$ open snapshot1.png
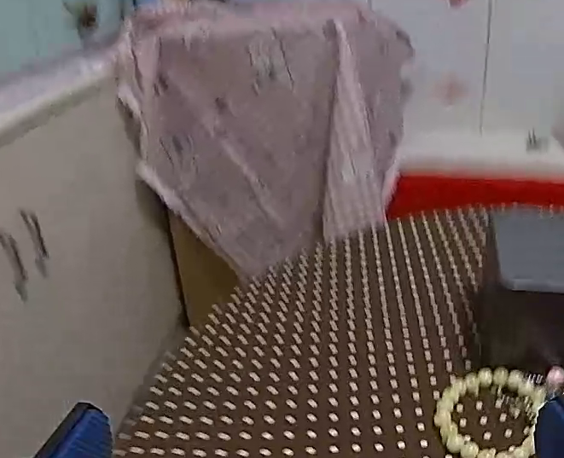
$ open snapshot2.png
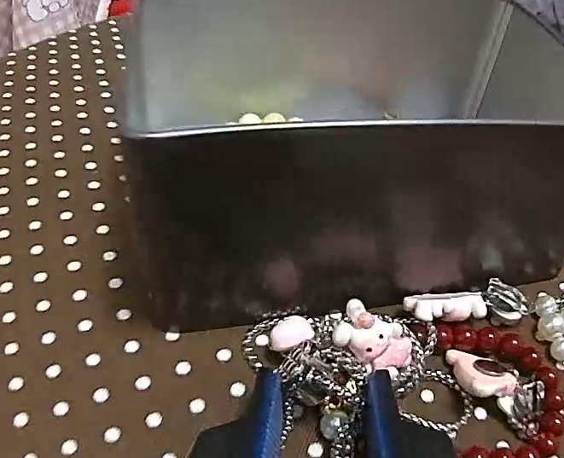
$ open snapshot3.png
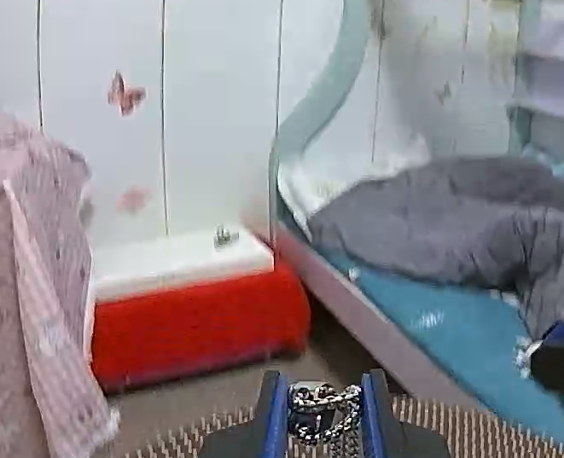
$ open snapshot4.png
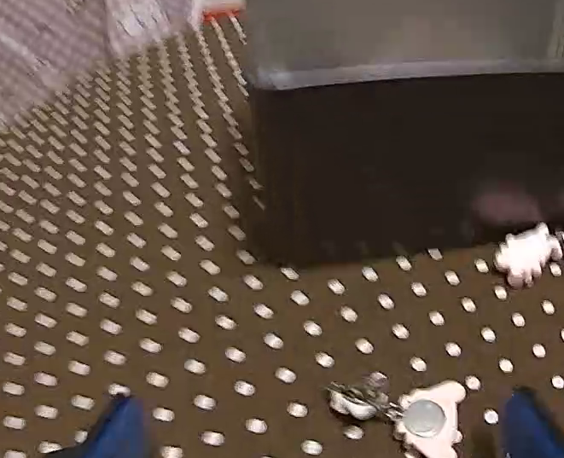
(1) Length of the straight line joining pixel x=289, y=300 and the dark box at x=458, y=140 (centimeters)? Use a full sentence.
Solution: The distance of pixel x=289, y=300 from the dark box at x=458, y=140 is about 6.9 cm.
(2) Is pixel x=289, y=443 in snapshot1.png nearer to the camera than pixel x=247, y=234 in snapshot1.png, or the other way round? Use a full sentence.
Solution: Between pixel x=247, y=234 in snapshot1.png and pixel x=289, y=443 in snapshot1.png, the lens is nearest to pixel x=289, y=443 in snapshot1.png.
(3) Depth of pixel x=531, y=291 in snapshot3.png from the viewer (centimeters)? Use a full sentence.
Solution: Relative to the camera, pixel x=531, y=291 in snapshot3.png sits at a depth of 117.3 cm.
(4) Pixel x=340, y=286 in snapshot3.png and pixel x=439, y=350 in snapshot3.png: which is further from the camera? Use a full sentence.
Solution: Given pixel x=340, y=286 in snapshot3.png and pixel x=439, y=350 in snapshot3.png, the farther one from the lens is pixel x=340, y=286 in snapshot3.png.
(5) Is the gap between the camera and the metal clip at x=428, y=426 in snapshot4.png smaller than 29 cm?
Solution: yes
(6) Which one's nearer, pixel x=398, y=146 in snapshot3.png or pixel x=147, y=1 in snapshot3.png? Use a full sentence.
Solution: Looking at pixel x=398, y=146 in snapshot3.png and pixel x=147, y=1 in snapshot3.png, the camera sits closer to pixel x=147, y=1 in snapshot3.png.
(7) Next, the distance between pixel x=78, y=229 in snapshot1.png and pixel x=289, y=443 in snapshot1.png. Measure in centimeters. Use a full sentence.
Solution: Between pixel x=78, y=229 in snapshot1.png and pixel x=289, y=443 in snapshot1.png, the distance is 77.0 cm.
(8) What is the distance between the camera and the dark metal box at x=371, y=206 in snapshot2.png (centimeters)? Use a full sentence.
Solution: The dark metal box at x=371, y=206 in snapshot2.png appears at a camera distance of 12.4 cm.
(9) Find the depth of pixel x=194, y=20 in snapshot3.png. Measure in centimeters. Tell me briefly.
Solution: The depth at pixel x=194, y=20 in snapshot3.png is 157.8 cm.
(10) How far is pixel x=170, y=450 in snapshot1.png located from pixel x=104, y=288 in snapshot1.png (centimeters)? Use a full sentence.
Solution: In the real scene, pixel x=170, y=450 in snapshot1.png and pixel x=104, y=288 in snapshot1.png are separated by 81.1 cm, point to point.
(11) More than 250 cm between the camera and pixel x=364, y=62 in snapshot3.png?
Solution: no
